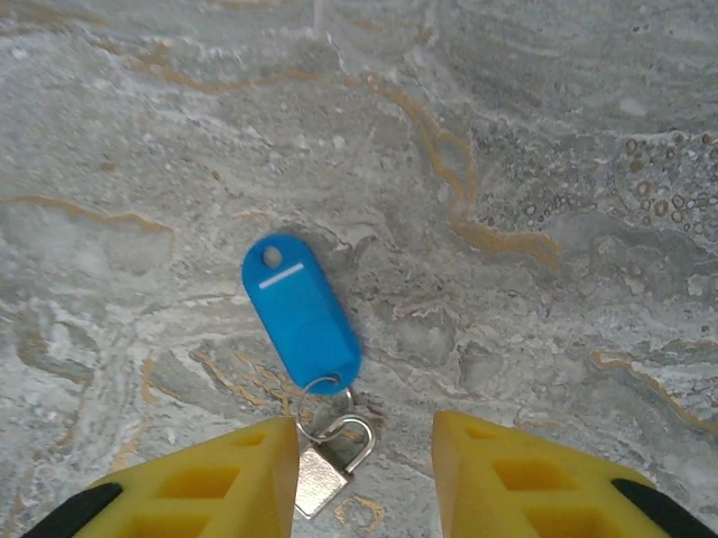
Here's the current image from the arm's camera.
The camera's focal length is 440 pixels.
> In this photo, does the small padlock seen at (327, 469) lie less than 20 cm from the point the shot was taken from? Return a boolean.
true
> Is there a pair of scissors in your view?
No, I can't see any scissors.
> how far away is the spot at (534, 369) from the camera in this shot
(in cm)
12.5 cm
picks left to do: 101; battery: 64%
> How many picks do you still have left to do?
I have 101 picks left to do.
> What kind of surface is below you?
A grey, marble-like stone surface with brown veins
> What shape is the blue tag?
A long rounded rectangle
